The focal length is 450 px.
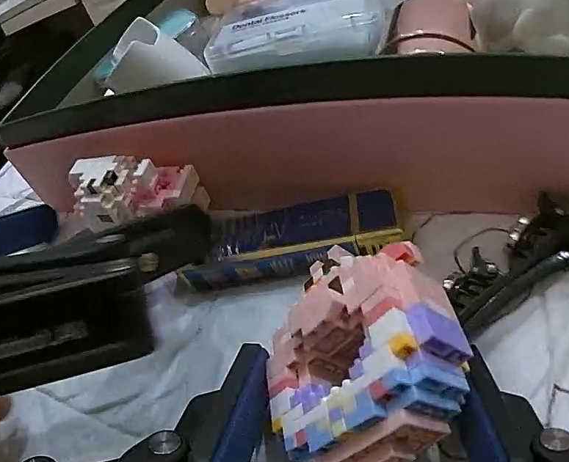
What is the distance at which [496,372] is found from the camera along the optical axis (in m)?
0.106

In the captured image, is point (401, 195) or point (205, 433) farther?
point (401, 195)

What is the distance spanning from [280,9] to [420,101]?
13.4 cm

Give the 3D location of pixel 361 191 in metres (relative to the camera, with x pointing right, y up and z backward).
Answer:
(0.026, 0.014, -0.151)

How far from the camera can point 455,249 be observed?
13.6 cm

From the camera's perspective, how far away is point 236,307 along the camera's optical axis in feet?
0.488

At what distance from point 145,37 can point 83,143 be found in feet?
0.240

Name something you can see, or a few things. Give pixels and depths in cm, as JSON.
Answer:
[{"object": "flat blue box", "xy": [292, 240], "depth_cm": 14.5}, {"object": "dark-rimmed pink box", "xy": [365, 152], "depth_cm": 13.7}]

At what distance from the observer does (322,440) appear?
8.7 centimetres

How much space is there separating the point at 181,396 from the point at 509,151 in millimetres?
124

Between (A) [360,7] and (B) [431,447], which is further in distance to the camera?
(A) [360,7]

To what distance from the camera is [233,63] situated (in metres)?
0.209

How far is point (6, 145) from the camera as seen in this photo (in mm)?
197

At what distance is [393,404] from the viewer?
0.081 metres

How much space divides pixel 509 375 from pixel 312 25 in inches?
6.66

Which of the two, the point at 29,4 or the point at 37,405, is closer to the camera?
the point at 37,405

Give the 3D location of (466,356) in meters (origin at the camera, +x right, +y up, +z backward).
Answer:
(0.038, -0.026, -0.087)

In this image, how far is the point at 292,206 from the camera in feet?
0.510
